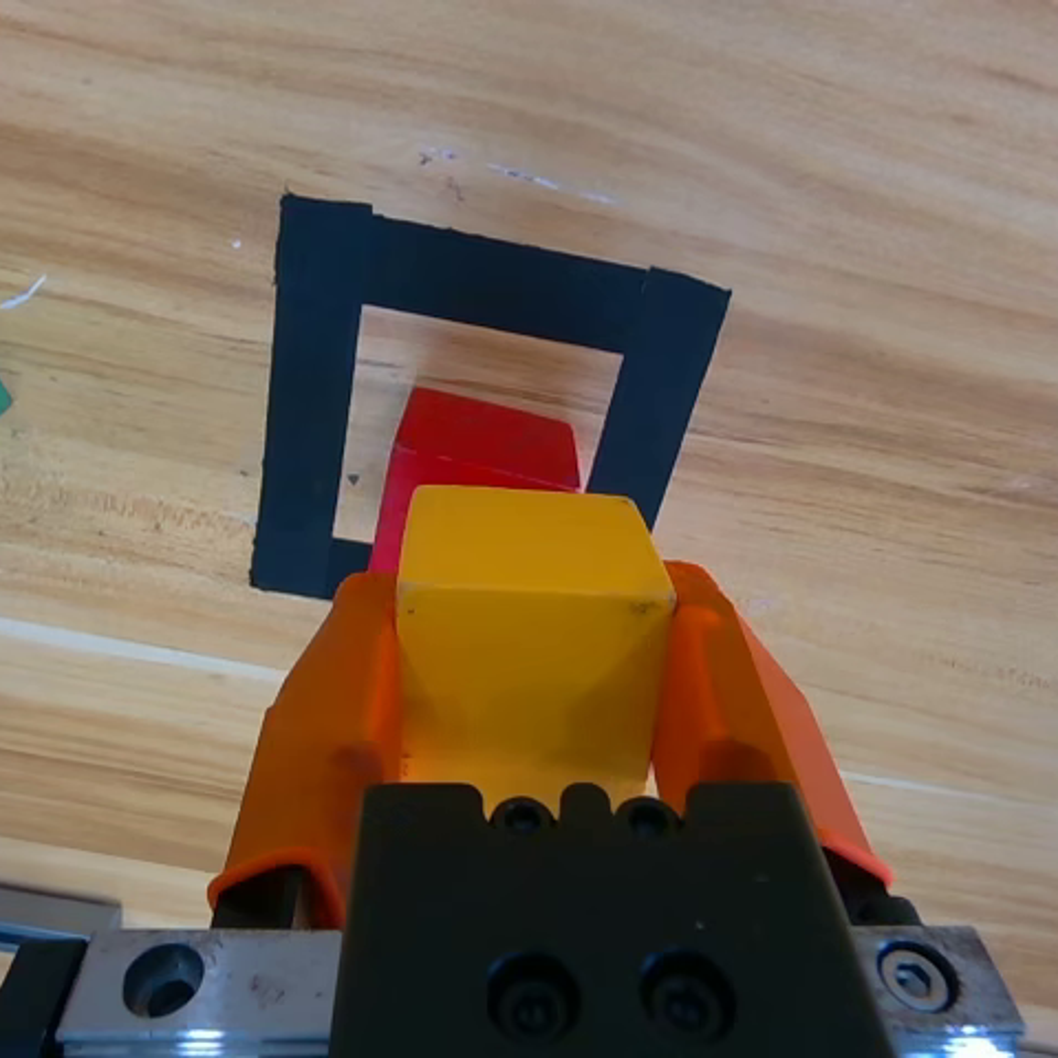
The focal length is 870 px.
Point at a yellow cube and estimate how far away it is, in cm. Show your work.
Location: (534, 594)
Endpoints: (400, 642), (664, 659)
Apparent span = sqrt((664 - 400)**2 + (659 - 642)**2) = 265 px
Actual span ~ 3.9 cm
Distance from the camera = focal length * actual span / apparent span = 870 * 3.9 / 265 = 12.8 cm
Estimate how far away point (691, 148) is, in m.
0.18
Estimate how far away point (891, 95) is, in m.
0.17
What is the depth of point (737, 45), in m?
0.17
